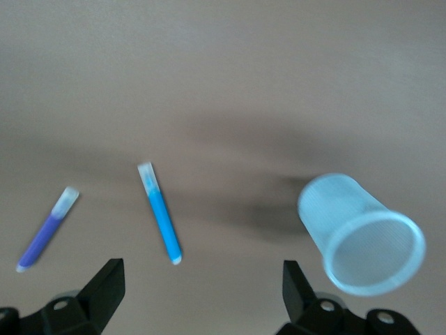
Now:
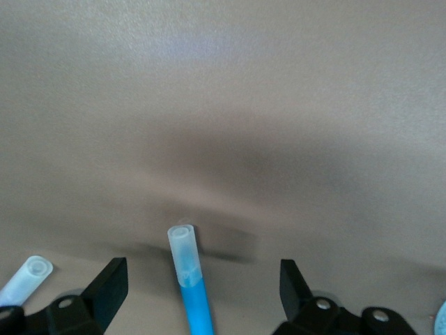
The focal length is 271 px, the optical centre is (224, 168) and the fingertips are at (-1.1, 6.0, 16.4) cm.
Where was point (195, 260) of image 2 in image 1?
[154, 180]
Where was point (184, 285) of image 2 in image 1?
[150, 196]
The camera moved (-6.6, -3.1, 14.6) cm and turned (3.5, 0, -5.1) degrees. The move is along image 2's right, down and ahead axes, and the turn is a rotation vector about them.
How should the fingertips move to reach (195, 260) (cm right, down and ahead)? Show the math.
Match in image 1: (154, 180)
Lens distortion: small
Without the rotation = (154, 180) rotated by (-3.5, 0, 5.1) degrees = (152, 190)
Shift in y = 190 − 260 = -70 px
Pixels from centre = 190 − 168 = 22 px
Depth = (focal length × move down − pixels from centre × move ahead) / shift = (271 × (-3.1) − 22 × 14.6) / (-70) = (-840.1 − 321.2) / (-70) = -1161.3 / (-70) = 16.6 cm
Right of the camera = (x − centre x) × depth / focal length = (195 − 224) × 16.6 / 271 = -1.8 cm
Down from the camera = (y − centre y) × depth / focal length = (260 − 168) × 16.6 / 271 = 5.6 cm
Offset = (right, down, depth) − fingertips = (-1.8, 5.6, 16.6) − (-1.1, 6.0, 16.4) = (-0.7, -0.4, 0.2) cm
Between the fingers? yes
